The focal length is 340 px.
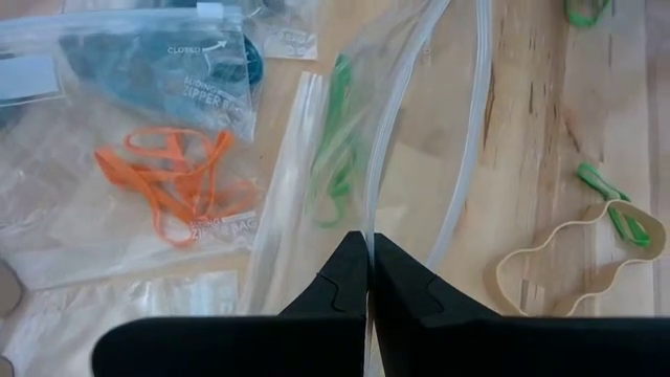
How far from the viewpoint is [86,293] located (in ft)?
0.62

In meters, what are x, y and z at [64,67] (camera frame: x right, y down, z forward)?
(-0.161, -0.073, 0.198)

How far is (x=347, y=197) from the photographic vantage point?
9.29 inches

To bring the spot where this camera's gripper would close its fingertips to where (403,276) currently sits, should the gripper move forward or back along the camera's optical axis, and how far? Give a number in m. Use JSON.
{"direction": "back", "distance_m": 0.035}

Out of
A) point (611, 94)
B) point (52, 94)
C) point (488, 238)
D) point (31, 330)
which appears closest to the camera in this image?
point (31, 330)

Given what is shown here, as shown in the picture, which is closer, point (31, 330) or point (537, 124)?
point (31, 330)

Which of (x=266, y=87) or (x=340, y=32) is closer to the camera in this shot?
(x=266, y=87)

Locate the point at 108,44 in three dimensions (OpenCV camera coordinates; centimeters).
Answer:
(-13.6, -8.7, 19.9)

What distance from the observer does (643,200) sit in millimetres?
284

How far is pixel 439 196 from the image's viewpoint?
251mm

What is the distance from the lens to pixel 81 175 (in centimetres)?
21.0

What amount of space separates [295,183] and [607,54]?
352mm

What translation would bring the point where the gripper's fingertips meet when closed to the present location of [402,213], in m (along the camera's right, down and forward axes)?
(0.036, -0.004, 0.132)

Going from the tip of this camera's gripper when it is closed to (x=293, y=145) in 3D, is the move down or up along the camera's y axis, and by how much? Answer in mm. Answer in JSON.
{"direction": "up", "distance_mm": 52}

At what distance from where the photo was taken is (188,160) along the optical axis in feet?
0.71

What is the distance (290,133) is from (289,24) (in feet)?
0.34

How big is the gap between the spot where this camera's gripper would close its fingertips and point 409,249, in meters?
0.13

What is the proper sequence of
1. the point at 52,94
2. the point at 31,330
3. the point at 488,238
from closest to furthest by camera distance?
the point at 31,330
the point at 52,94
the point at 488,238

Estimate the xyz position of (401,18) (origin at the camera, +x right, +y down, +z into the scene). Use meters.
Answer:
(0.058, -0.157, 0.306)

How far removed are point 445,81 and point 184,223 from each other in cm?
23.4

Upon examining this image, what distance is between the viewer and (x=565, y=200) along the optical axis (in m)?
0.27

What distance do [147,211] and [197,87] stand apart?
0.273ft

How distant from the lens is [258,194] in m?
0.23

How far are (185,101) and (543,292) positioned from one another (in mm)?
275

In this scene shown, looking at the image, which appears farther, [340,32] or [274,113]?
[340,32]

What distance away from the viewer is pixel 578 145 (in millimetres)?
293

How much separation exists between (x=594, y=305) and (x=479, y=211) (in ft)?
0.34
